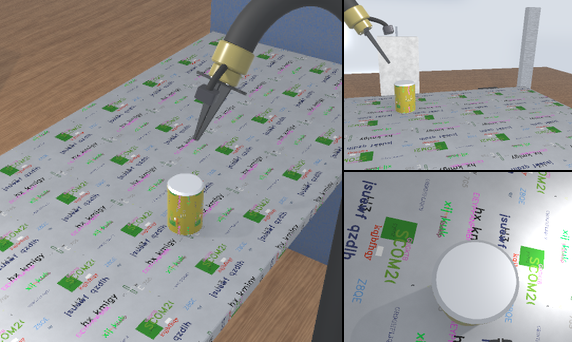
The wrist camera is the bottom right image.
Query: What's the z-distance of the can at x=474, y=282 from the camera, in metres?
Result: 0.170 m
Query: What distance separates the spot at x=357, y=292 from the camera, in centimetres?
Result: 27.8 cm
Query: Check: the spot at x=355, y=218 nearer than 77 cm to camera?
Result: yes
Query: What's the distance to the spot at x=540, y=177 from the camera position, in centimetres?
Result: 34.2 cm
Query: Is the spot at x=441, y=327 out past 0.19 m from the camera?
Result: yes
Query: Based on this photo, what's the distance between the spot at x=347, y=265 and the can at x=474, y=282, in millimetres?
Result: 185 mm
